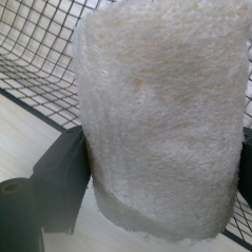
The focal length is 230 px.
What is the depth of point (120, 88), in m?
0.066
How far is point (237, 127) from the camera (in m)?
0.071
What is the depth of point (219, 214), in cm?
8.1
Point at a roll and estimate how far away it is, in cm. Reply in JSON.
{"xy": [160, 117], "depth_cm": 6.7}
